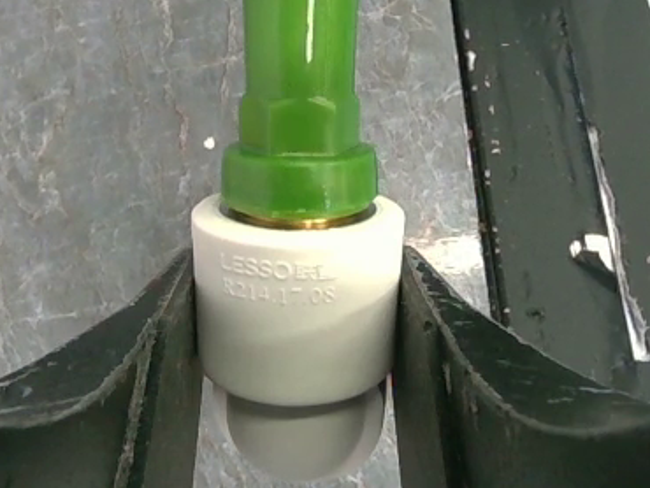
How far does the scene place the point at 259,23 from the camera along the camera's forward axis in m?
0.107

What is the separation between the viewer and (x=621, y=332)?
360 mm

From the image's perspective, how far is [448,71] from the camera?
404mm

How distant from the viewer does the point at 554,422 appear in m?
0.069

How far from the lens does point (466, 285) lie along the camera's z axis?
37.3 cm

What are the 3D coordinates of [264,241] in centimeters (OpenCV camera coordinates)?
(-1.0, -0.1, 10.9)

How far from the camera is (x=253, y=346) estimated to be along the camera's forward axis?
0.373ft

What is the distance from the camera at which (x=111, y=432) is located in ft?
0.234

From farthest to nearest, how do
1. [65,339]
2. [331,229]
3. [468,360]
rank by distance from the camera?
[65,339] → [331,229] → [468,360]

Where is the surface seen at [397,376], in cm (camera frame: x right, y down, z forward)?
(1.4, 2.6, 13.9)

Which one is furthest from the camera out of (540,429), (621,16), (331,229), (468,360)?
(621,16)

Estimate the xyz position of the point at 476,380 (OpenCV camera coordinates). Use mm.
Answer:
(18, 16, 86)

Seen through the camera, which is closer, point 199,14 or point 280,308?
point 280,308

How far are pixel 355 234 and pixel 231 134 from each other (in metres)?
0.302

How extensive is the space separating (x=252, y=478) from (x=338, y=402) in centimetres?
25.4

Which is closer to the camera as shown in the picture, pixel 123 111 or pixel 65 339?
pixel 65 339

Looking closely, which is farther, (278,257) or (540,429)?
(278,257)

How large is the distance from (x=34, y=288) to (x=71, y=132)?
0.312 feet

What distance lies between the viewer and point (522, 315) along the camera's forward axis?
1.202ft

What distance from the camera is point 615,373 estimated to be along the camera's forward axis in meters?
0.356

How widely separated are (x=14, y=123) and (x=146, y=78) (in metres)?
0.085

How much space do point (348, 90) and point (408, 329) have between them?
0.044 m

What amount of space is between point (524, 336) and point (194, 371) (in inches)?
10.57
